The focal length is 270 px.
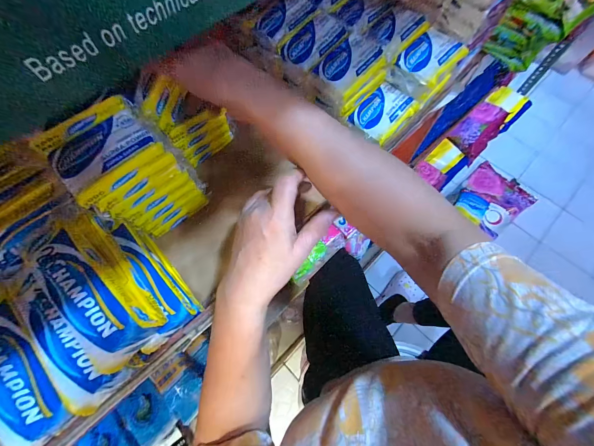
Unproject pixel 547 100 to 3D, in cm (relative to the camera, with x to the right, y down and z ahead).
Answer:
(123.5, -60.3, 132.3)

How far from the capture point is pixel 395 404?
0.25m

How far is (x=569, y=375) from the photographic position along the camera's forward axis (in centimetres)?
14.5

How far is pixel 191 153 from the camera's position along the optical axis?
1.210 ft

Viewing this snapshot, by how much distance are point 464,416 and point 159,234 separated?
14.34 inches

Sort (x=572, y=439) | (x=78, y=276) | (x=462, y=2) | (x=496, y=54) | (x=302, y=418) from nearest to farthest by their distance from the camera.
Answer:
(x=572, y=439) → (x=78, y=276) → (x=302, y=418) → (x=462, y=2) → (x=496, y=54)

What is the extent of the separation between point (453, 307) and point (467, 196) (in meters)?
1.04

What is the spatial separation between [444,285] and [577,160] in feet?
5.14

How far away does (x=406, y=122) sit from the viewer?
14.80 inches

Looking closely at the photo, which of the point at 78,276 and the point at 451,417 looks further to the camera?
the point at 78,276

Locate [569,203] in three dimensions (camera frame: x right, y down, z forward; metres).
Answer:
(1.183, -0.083, 1.167)

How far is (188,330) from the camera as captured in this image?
28.6 cm

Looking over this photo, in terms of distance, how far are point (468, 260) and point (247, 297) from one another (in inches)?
7.30

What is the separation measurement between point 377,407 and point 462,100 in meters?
0.72

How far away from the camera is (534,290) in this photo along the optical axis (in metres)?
0.18

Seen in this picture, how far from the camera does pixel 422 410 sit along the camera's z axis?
0.22 m

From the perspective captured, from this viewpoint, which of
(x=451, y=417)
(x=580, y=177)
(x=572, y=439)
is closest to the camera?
(x=572, y=439)

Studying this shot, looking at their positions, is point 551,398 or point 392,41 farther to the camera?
point 392,41

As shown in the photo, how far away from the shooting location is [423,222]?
22.9 centimetres

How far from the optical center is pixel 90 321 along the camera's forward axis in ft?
0.72

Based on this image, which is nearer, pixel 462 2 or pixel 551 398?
pixel 551 398

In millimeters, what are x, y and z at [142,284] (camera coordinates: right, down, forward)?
(-144, 57, 250)

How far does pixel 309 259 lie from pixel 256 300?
329 mm
